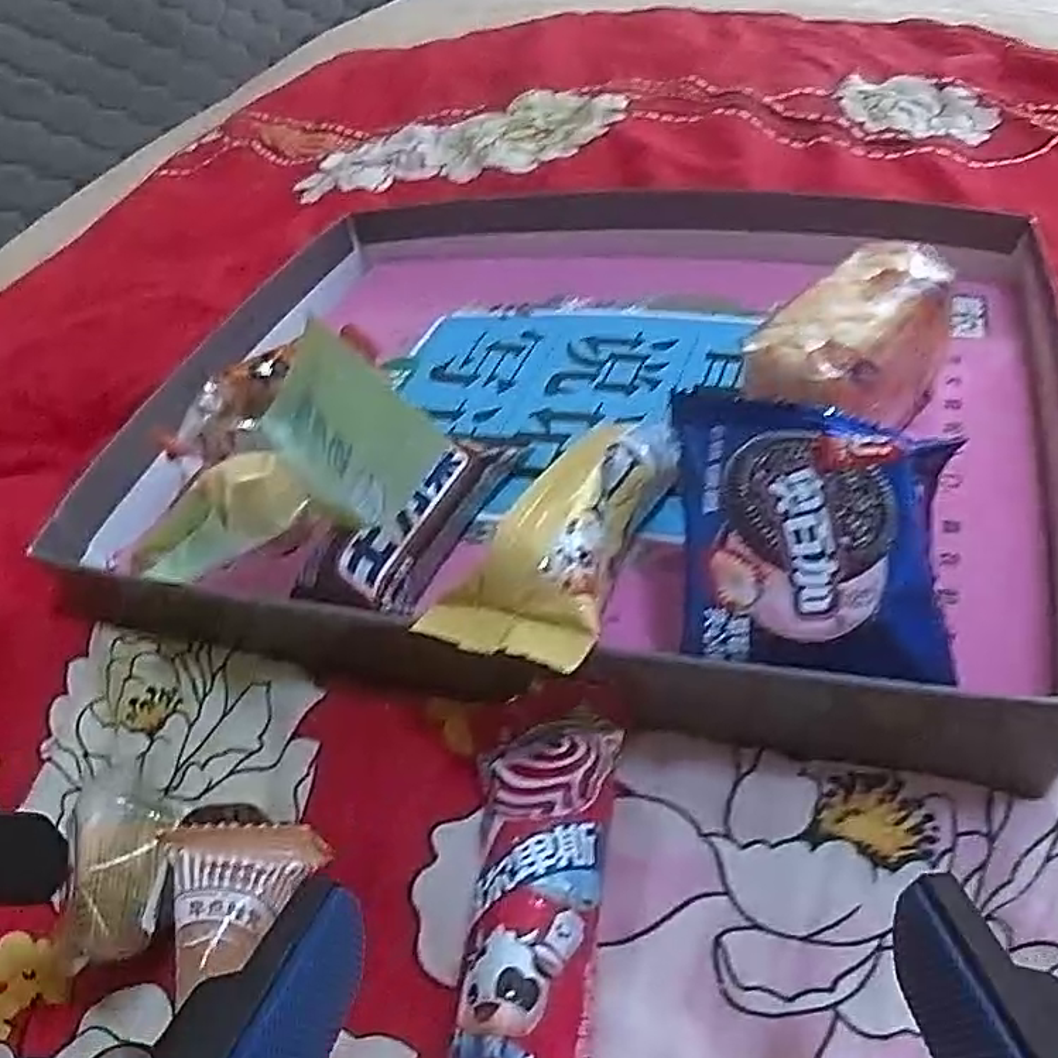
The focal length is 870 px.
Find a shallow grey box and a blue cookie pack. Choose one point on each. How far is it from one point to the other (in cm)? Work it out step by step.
Shallow grey box: at (1009, 743), depth ≈ 16.4 cm
Blue cookie pack: at (804, 507), depth ≈ 18.7 cm
Difference in the image plane ≈ 6.4 cm
Depth difference = 18.7 - 16.4 = 2.3 cm
Total distance = √(difference in the image plane² + depth difference²) = √(6.4² + 2.3²) = 6.8 cm
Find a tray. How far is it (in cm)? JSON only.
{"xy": [687, 271], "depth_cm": 32.4}
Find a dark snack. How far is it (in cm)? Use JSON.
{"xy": [380, 565], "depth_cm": 21.8}
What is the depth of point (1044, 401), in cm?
23.9
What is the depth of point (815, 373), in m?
0.199
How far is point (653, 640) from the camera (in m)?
0.214
